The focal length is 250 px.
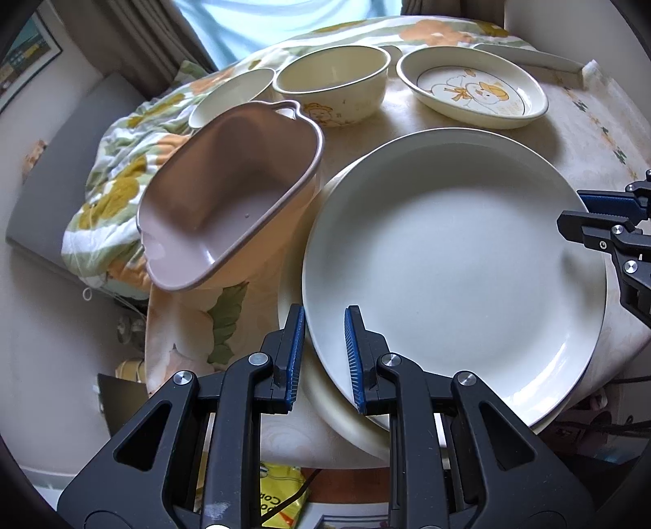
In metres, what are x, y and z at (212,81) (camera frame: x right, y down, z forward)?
(-0.481, -0.713, 0.802)

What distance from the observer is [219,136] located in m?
0.195

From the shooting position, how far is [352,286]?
132 mm

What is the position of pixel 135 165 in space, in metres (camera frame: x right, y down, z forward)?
(-0.591, -0.262, 0.573)

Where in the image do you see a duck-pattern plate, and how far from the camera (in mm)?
[474, 92], 201 mm

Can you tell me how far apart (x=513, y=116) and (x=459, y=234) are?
0.431ft

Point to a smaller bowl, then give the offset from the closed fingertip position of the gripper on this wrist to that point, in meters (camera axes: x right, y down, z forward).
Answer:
(232, 96), offset (-0.116, -0.224, 0.121)

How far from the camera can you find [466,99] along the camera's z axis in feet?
0.652

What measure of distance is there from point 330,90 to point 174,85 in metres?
1.398

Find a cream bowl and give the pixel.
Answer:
(332, 81)

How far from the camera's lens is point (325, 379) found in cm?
9.8

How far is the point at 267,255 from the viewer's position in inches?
5.86

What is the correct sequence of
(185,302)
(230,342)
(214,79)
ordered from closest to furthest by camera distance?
(230,342) < (185,302) < (214,79)

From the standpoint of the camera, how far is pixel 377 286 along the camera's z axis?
0.134m

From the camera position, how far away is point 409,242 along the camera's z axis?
14.1 centimetres

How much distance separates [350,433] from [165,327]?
0.175m

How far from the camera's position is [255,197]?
0.682 feet

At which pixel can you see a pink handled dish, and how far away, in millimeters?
(232,195), 218 millimeters

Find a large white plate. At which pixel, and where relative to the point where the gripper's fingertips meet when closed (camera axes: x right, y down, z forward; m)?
(452, 261), offset (0.072, -0.028, 0.001)

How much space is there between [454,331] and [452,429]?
6.8cm

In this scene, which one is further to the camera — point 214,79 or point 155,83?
point 155,83

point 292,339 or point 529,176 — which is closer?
point 292,339
